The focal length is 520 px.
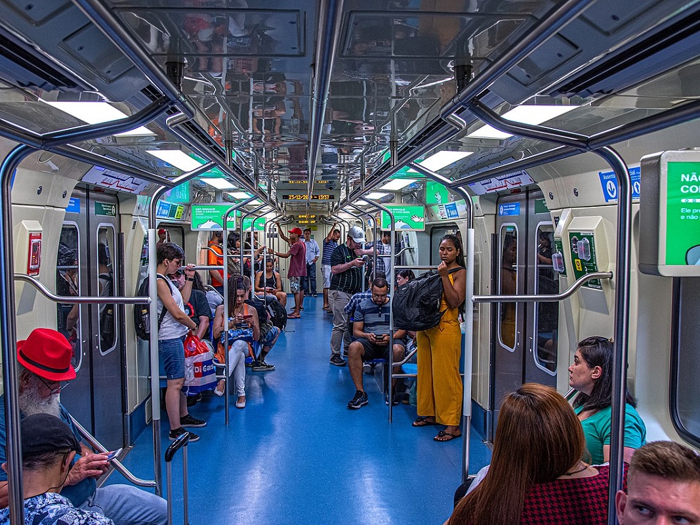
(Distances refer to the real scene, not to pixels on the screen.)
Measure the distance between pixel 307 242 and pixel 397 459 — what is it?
10320 mm

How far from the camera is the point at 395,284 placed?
7.44 m

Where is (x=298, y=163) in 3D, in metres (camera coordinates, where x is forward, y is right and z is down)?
(5.26, -0.52, -1.01)

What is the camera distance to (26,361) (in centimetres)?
258

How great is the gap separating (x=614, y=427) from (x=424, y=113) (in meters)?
2.01

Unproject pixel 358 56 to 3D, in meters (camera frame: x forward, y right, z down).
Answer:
(2.04, 0.03, -0.81)

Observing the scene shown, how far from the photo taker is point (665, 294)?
10.7ft

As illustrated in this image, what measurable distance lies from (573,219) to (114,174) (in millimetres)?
3867

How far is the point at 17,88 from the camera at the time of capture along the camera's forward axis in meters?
2.20

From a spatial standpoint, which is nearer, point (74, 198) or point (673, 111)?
point (673, 111)

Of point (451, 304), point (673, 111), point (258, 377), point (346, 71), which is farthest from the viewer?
point (258, 377)

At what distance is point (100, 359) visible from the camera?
506 cm

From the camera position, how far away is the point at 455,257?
5138mm

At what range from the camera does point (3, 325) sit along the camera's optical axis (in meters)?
1.43

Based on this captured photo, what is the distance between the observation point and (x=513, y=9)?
162 cm

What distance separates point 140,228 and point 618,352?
5.10m

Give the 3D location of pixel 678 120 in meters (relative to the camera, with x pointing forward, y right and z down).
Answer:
(1.27, 0.78, -0.34)

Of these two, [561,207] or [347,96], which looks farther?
[561,207]

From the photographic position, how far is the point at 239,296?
6855 mm

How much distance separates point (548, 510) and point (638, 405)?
193 cm

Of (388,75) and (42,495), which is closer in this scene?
(42,495)

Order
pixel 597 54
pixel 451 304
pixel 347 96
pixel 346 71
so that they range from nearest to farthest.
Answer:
pixel 597 54 → pixel 346 71 → pixel 347 96 → pixel 451 304

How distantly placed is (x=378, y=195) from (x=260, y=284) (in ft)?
11.0
